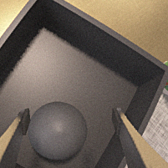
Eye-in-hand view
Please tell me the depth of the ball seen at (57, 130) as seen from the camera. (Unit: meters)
0.209 meters.
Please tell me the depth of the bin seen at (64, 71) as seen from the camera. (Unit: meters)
0.288 meters.
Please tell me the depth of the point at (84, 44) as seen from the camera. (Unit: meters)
0.299 meters.
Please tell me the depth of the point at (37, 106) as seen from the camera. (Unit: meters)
0.274 meters.
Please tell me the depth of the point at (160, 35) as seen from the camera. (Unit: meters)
0.332 meters.
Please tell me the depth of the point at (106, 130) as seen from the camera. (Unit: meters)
0.287 meters.
